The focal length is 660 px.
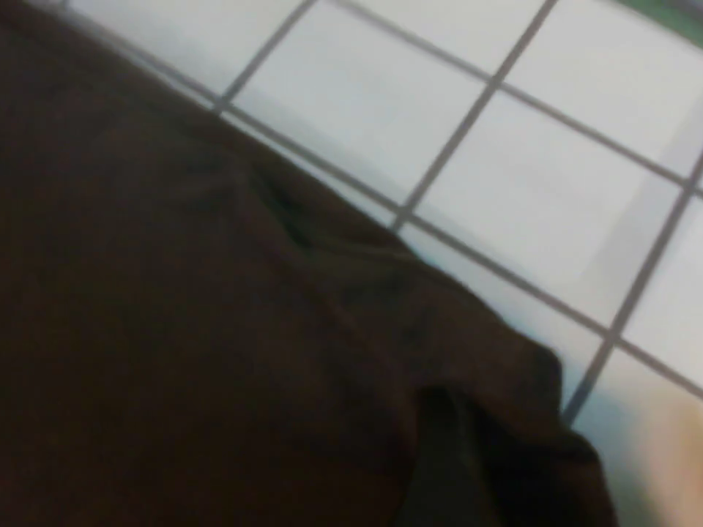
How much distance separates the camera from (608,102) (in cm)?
14.4

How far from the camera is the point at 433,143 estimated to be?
0.472 feet

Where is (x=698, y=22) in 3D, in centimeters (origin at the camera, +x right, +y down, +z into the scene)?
(7.8, -5.4, 15.1)

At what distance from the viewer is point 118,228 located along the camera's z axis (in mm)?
142

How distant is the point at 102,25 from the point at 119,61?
0.039 feet

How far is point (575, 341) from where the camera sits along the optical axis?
129 mm

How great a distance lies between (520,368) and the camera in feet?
0.414

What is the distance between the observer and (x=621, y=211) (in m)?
0.137

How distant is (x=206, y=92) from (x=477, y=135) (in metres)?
0.061

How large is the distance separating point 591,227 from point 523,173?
1.8 centimetres

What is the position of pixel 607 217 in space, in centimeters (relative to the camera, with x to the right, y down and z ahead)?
(5.3, -1.0, 13.7)

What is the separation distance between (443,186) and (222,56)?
5.9cm

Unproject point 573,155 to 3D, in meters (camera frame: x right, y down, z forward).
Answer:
(0.047, -0.023, 0.141)

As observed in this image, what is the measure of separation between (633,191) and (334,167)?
0.205ft

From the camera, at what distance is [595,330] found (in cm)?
13.0

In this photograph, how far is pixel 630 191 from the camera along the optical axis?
0.454ft

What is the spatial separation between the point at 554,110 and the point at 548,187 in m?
0.018

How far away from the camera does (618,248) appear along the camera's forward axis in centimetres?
13.5
